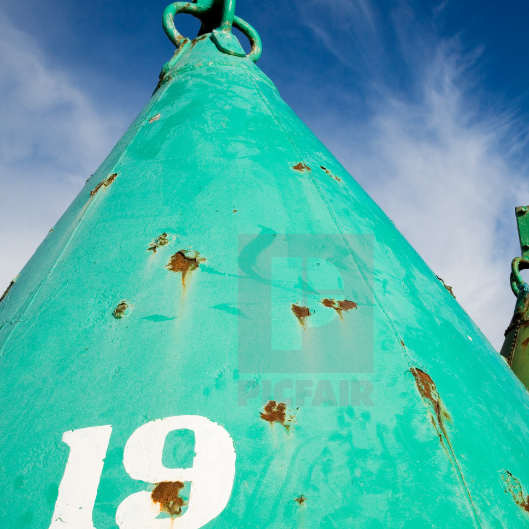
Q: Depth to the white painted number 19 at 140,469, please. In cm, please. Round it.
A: Approximately 87 cm.
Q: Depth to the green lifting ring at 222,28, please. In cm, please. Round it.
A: Approximately 178 cm.
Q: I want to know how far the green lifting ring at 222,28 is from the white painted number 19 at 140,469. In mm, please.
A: About 1447 mm apart.
